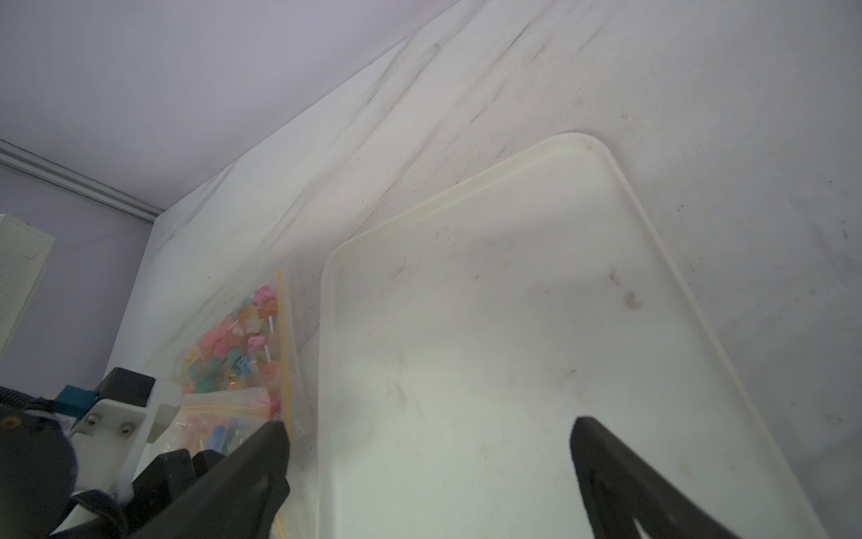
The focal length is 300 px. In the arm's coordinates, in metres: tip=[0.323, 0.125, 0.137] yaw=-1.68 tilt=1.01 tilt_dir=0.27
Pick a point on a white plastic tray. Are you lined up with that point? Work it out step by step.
White plastic tray: pixel (510, 315)
Spot straight below the gripper: (522, 427)
Offset right in the image ≈ 0.000 m
Offset up in the image ≈ 0.066 m
Image right, in the arm's axes = (cos(yaw), sin(yaw)) = (cos(-1.68), sin(-1.68)) = (-0.109, -0.994)
Image up, in the arm's axes = (-sin(yaw), cos(yaw)) = (0.994, -0.109)
Move = offset right × image right + offset up × image up = 0.000 × (-0.109, -0.994) + 0.066 × (0.994, -0.109) = (0.066, -0.007) m
New position = tip + move = (0.323, 0.125) + (0.066, -0.007) = (0.389, 0.118) m
Length of the move = √(0.066² + (-0.007)²) = 0.066 m
Lined up (within 0.02 m)? 0.066 ≥ 0.02, so no
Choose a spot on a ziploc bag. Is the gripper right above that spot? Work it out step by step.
Ziploc bag: pixel (244, 354)
Spot straight below the gripper: (522, 427)
Offset right in the image ≈ -0.290 m
Offset up in the image ≈ 0.062 m
Image right, in the arm's axes = (cos(yaw), sin(yaw)) = (cos(-1.68), sin(-1.68)) = (-0.109, -0.994)
Image up, in the arm's axes = (-sin(yaw), cos(yaw)) = (0.994, -0.109)
Move = offset right × image right + offset up × image up = -0.290 × (-0.109, -0.994) + 0.062 × (0.994, -0.109) = (0.093, 0.282) m
New position = tip + move = (0.323, 0.125) + (0.093, 0.282) = (0.416, 0.407) m
Length of the move = √(0.093² + 0.282²) = 0.297 m
Lined up (within 0.02 m)? 0.297 ≥ 0.02, so no
